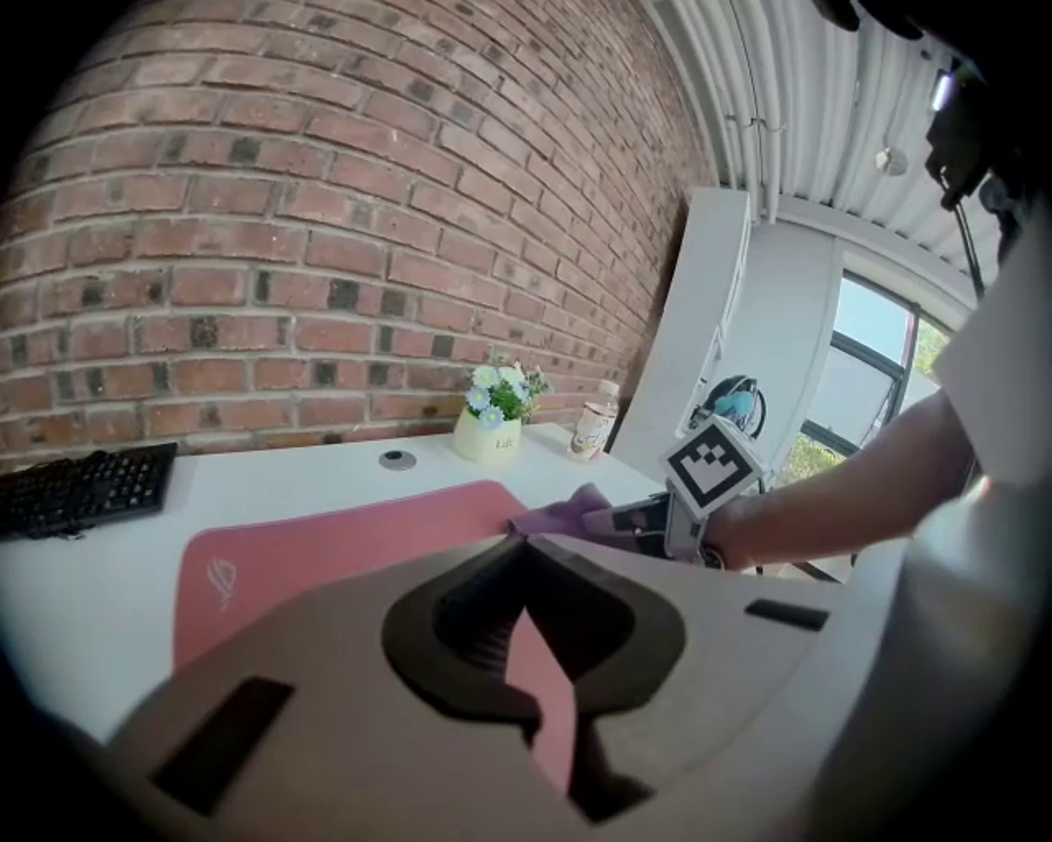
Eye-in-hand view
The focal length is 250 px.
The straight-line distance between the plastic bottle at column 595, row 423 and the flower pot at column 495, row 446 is 21.1 centimetres.
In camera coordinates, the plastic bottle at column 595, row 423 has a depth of 49.5 centimetres.
